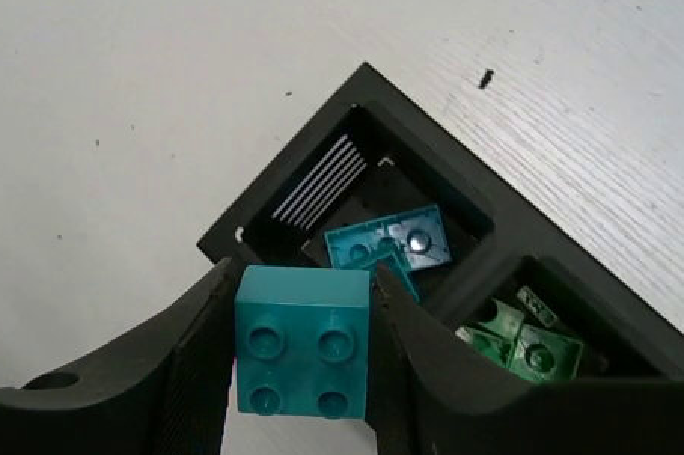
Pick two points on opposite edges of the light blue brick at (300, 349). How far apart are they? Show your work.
Real size ~ 3.3 cm
Edges: (298, 415), (303, 269)
Apparent size = sqrt((303 - 298)**2 + (415 - 269)**2) = 146 px
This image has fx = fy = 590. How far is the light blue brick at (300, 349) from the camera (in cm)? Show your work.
Depth = focal length * real size / apparent size = 590 * 3.3 / 146 = 13.3 cm
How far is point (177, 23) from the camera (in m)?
0.415
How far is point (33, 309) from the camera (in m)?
0.410
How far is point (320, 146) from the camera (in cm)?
25.0
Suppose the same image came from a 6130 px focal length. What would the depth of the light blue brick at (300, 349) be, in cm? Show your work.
Depth = focal length * real size / apparent size = 6130 * 3.3 / 146 = 138.6 cm
